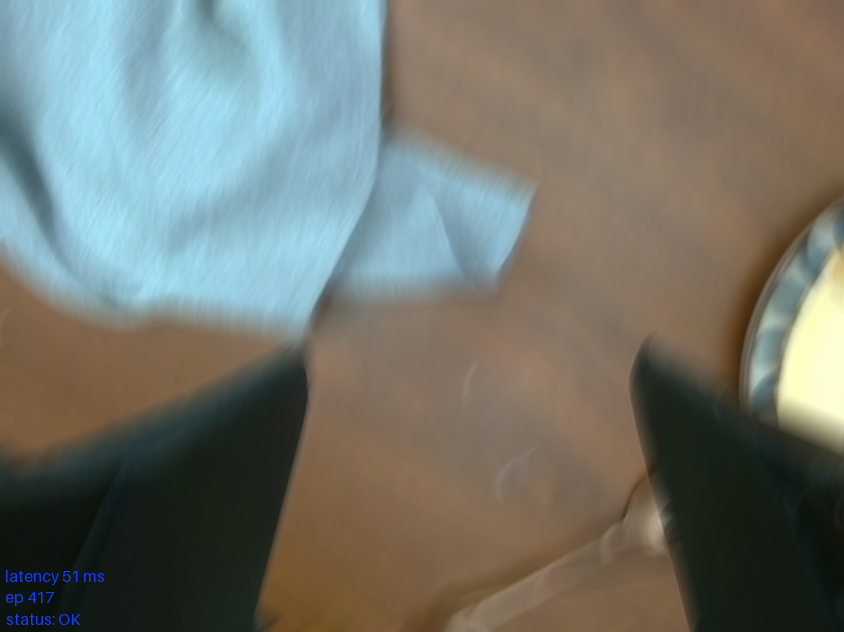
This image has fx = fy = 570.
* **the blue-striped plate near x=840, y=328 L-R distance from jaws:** right by 189 mm
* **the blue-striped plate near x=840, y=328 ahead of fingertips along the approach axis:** 90 mm
